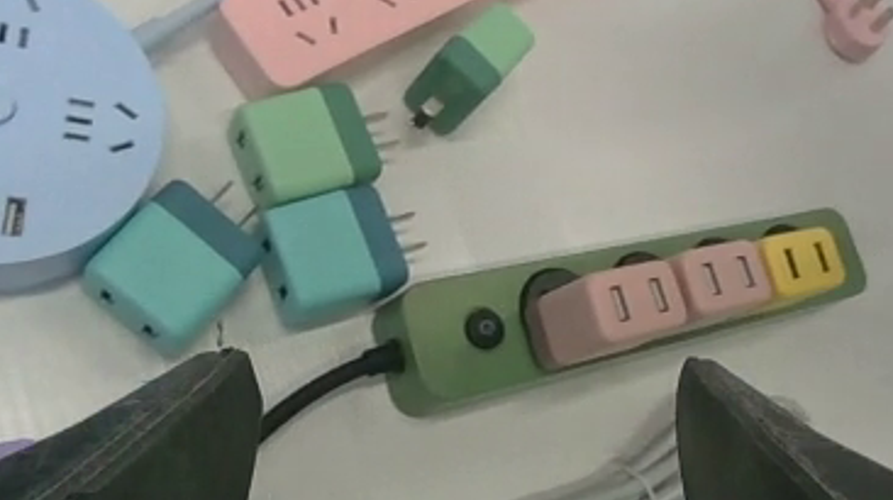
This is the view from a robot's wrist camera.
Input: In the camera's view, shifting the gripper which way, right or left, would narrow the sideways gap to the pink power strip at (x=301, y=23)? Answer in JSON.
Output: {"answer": "left"}
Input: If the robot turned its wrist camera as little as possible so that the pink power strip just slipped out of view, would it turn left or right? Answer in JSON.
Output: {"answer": "right"}
